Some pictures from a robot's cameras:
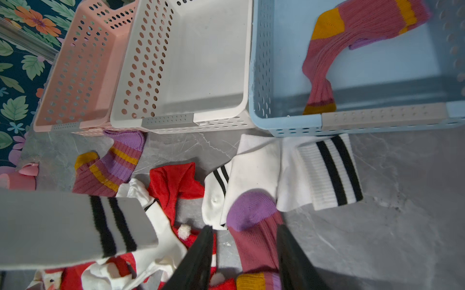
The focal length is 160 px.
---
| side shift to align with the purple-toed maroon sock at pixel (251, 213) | right by 1.4 cm |
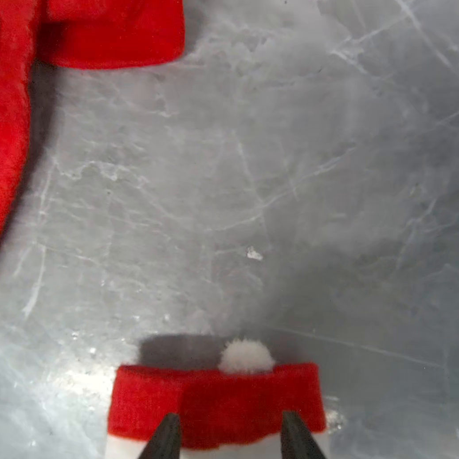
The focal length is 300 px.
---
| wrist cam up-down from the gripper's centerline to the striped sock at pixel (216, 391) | up by 0.5 cm |
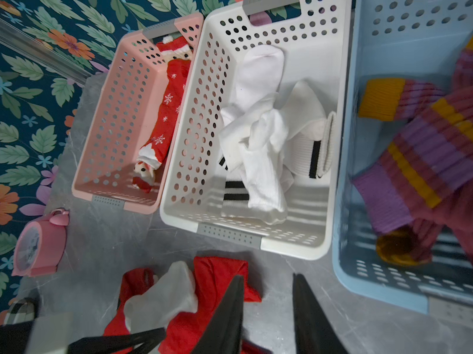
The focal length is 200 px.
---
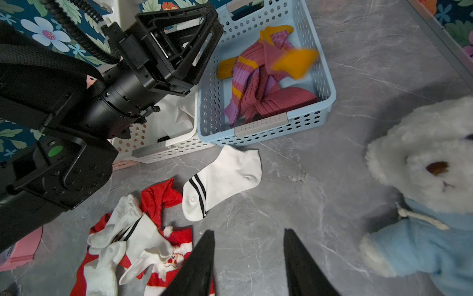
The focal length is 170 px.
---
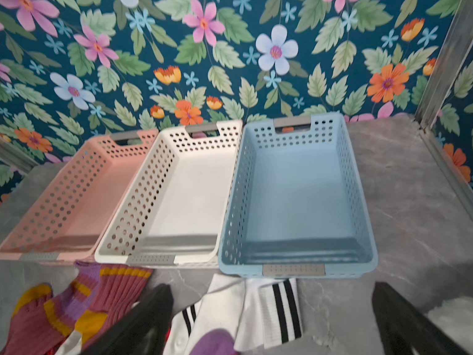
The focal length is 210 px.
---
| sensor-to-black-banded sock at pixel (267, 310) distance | 31.8 cm |
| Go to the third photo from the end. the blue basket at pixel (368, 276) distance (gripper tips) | 11.8 cm |
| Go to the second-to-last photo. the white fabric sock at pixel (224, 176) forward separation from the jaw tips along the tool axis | 19.9 cm |
